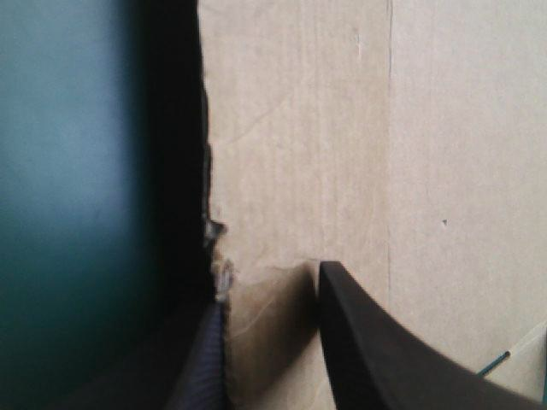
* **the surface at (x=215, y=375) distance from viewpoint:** 91 millimetres
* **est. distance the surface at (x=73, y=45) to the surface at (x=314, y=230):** 75 millimetres
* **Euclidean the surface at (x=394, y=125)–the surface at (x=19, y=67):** 109 millimetres
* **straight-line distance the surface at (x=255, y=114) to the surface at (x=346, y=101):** 36 millimetres
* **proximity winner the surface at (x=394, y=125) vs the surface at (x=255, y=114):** The surface at (x=255, y=114)
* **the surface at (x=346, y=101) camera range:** 125 millimetres
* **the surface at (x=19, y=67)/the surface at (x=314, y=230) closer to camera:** The surface at (x=19, y=67)
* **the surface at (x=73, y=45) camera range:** 90 millimetres
